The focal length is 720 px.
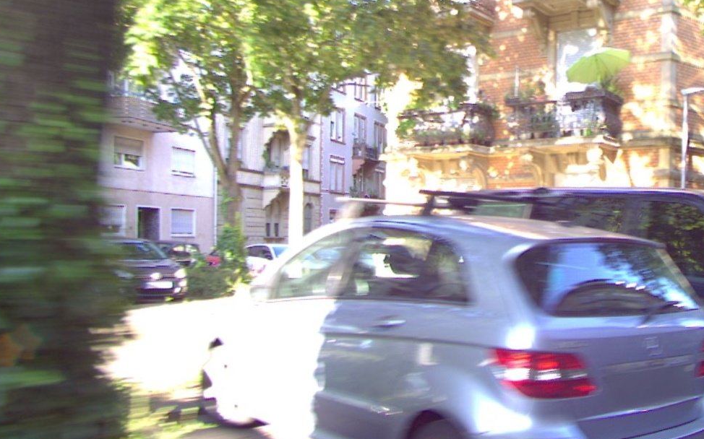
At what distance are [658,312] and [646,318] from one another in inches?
6.6

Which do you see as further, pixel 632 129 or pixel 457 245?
pixel 632 129

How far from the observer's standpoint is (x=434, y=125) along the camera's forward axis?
773 inches

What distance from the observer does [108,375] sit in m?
6.56

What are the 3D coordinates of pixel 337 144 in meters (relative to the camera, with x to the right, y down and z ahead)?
(-0.84, -5.06, 52.13)

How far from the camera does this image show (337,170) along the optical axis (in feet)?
172

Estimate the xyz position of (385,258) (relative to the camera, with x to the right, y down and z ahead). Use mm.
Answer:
(198, 216, 4107)

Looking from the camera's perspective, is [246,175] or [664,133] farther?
[246,175]

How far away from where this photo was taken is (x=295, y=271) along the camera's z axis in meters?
4.99

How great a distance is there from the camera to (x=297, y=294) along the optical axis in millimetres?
5049

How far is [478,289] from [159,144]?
33.5 m

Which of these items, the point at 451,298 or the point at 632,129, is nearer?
the point at 451,298

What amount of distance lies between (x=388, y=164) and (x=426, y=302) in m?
17.4

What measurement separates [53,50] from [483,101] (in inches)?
637

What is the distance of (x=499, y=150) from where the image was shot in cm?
1831

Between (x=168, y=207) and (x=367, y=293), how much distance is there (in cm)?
3300

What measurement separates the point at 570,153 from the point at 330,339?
13.9 m

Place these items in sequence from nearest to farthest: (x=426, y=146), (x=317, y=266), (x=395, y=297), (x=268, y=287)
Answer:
(x=395, y=297), (x=317, y=266), (x=268, y=287), (x=426, y=146)

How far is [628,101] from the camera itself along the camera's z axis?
16035 millimetres

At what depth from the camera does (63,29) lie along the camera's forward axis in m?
2.45

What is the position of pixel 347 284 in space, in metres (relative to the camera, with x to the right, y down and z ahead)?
(-0.02, 0.38, 4.39)

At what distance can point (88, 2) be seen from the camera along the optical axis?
2.48 meters

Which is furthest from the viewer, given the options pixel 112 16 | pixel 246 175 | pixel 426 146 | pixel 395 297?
pixel 246 175
